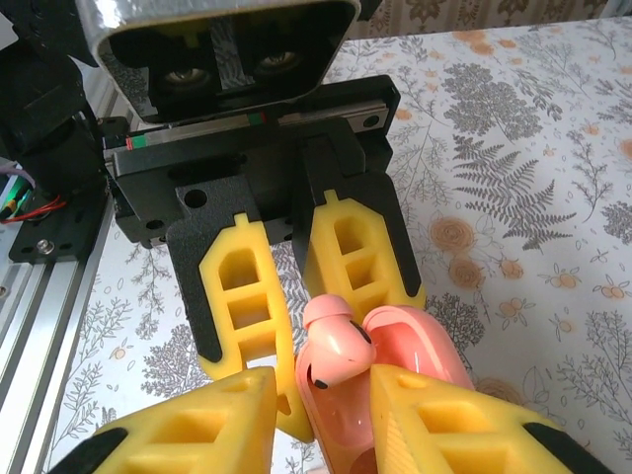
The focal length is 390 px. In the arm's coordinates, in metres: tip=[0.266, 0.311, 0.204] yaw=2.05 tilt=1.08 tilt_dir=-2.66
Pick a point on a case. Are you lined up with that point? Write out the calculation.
Case: at (421, 341)
Going straight down, the gripper lands at: (323, 383)
Offset right in the image ≈ 0.025 m
Offset up in the image ≈ 0.009 m
Image right, in the arm's axes = (cos(yaw), sin(yaw)) = (cos(2.05), sin(2.05)) = (-0.461, 0.887)
Image up, in the arm's axes = (-sin(yaw), cos(yaw)) = (-0.887, -0.461)
Move = offset right · image right + offset up · image up = 0.025 · (-0.461, 0.887) + 0.009 · (-0.887, -0.461) = (-0.020, 0.018) m
New position = tip + move = (0.266, 0.311) + (-0.020, 0.018) = (0.246, 0.329) m
Length of the move = √((-0.020)² + 0.018²) = 0.027 m
Lined up (within 0.02 m)? 0.027 ≥ 0.02, so no
